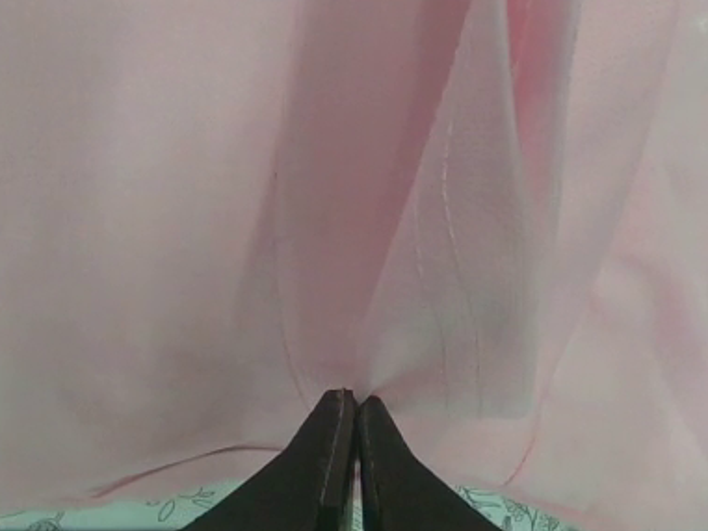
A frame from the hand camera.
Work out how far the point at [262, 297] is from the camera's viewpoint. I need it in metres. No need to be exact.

About 0.20 metres.

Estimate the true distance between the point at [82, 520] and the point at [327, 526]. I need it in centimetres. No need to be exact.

Around 19 centimetres.

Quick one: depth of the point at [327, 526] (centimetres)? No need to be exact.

It's roughly 8 centimetres from the lens.

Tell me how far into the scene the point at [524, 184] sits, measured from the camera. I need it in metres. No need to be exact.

Estimated at 0.17 metres.

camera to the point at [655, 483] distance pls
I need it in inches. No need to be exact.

9 inches, roughly.

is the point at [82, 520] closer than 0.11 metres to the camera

No

